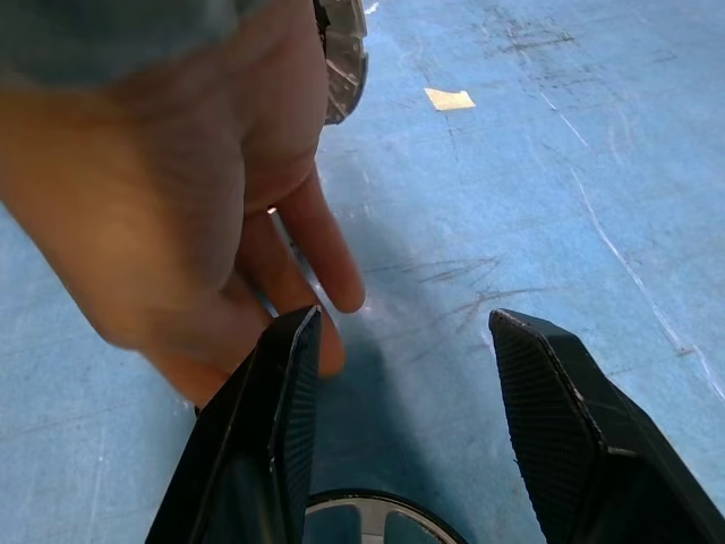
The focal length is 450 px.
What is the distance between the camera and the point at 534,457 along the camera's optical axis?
0.08 m

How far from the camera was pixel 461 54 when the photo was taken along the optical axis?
12.24 inches

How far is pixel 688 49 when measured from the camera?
30.0 centimetres

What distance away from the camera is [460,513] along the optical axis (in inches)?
5.56

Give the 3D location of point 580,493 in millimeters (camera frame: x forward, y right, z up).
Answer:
(65, 33, -32)

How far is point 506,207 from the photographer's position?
22.0 centimetres

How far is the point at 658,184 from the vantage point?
0.23 meters

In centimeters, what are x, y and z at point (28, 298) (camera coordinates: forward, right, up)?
(20.5, -15.1, -1.1)

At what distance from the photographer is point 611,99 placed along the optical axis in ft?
0.89

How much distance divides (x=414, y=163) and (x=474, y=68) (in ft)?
0.35

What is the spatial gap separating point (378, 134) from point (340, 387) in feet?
0.51

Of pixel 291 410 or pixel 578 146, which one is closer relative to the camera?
pixel 291 410

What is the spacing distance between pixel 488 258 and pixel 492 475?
0.09 m

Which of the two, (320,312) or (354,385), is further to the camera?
(354,385)

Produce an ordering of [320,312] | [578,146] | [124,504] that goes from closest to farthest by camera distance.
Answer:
[320,312], [124,504], [578,146]

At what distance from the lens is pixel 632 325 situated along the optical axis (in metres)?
0.18

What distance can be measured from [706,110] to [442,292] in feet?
0.70

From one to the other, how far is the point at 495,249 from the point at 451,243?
0.02m

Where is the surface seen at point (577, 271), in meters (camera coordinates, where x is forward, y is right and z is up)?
(0.197, 0.098, 0.001)

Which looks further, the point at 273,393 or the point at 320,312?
the point at 320,312

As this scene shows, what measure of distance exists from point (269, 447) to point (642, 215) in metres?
0.22

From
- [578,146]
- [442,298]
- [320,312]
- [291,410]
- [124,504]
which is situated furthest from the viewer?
[578,146]

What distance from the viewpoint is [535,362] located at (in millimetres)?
81
